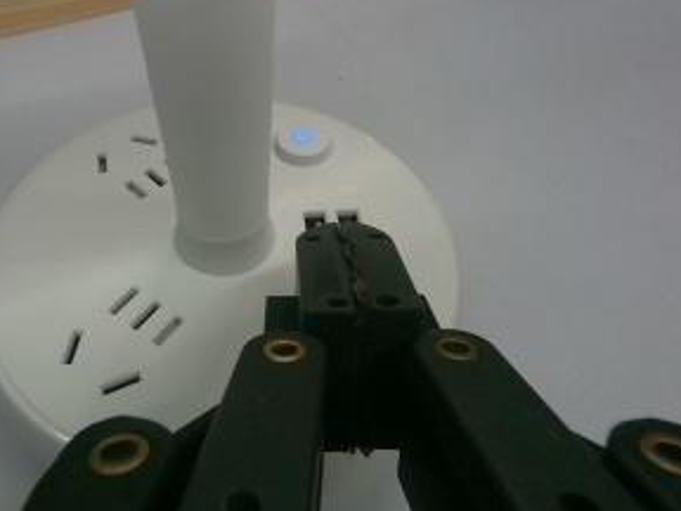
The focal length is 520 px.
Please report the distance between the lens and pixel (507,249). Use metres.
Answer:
0.171 metres.
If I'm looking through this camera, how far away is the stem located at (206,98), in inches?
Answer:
3.2 inches.
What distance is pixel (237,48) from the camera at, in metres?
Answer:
0.075 metres.
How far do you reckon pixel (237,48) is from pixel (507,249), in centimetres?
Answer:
12.2 centimetres.
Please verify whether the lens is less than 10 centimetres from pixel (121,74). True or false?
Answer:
False.
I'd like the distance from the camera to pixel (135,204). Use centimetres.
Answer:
12.6 centimetres.
